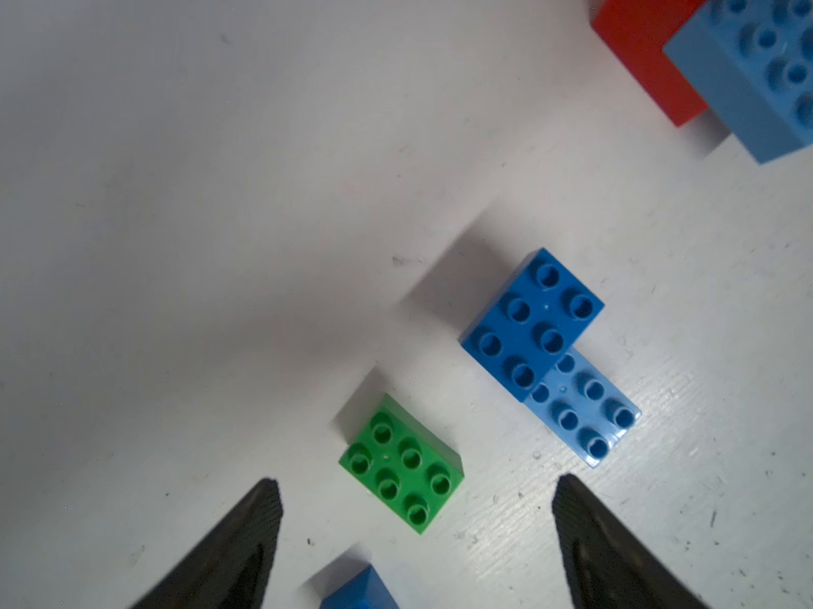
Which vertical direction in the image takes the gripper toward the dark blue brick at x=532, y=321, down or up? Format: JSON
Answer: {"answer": "up"}
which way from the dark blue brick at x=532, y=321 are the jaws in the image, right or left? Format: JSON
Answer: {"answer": "left"}
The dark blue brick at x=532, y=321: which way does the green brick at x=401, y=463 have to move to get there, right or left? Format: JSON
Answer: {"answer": "right"}
